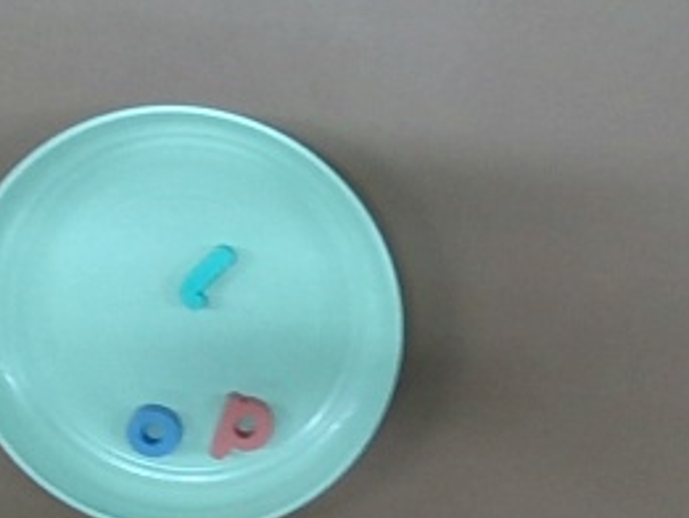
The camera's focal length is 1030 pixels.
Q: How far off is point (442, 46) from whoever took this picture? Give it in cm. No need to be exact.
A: 45cm
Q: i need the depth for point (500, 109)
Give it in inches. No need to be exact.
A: 18in
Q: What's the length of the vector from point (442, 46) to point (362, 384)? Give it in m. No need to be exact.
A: 0.16m
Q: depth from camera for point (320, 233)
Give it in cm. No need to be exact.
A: 46cm
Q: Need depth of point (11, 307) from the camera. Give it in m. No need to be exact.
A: 0.47m
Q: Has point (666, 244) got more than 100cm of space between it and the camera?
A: nope
